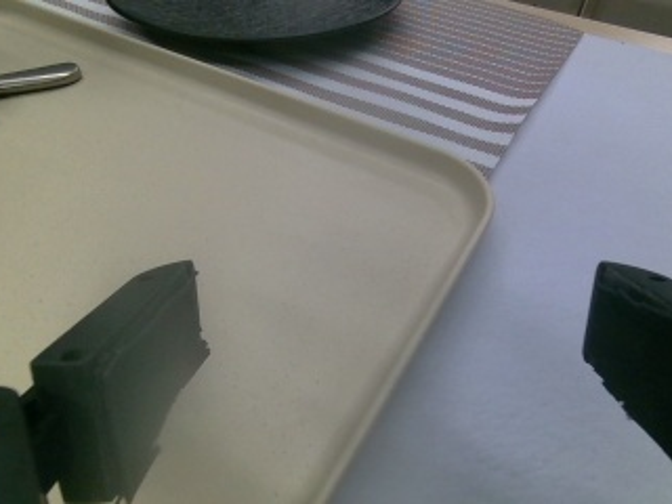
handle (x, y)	x=30, y=76
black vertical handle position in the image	No black vertical handle in view.
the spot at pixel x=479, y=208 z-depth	187 mm.
